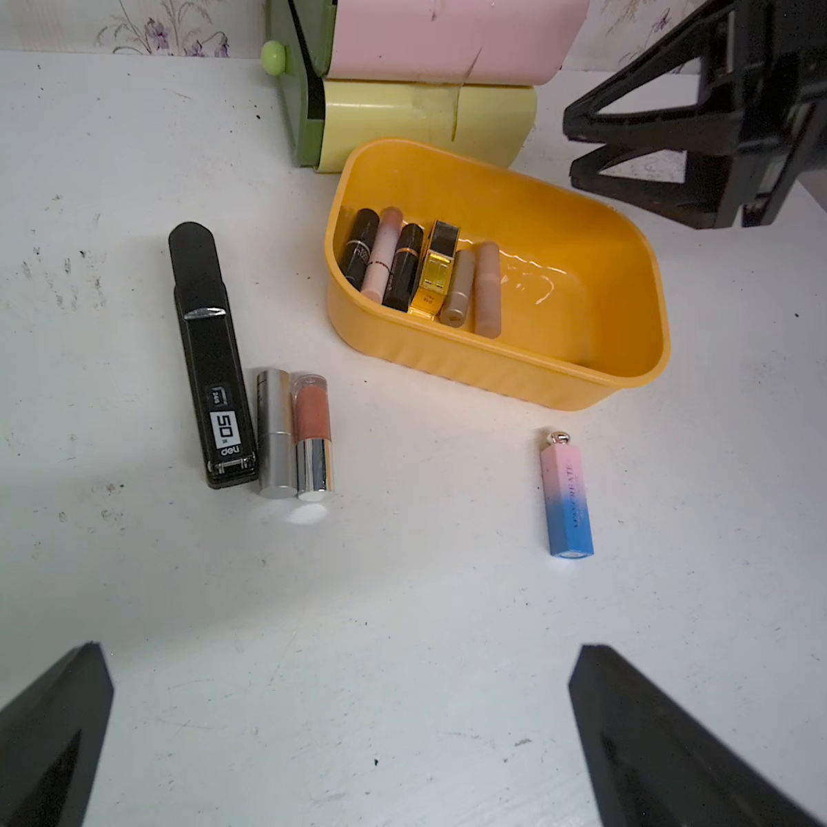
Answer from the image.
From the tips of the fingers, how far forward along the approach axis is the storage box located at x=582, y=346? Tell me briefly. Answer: About 30.2 centimetres, forward only.
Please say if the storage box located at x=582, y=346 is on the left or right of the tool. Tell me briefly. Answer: Looks like right.
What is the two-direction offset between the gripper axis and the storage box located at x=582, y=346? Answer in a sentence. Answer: It's 18.8 centimetres to the right and 4.3 centimetres down in the gripper's frame.
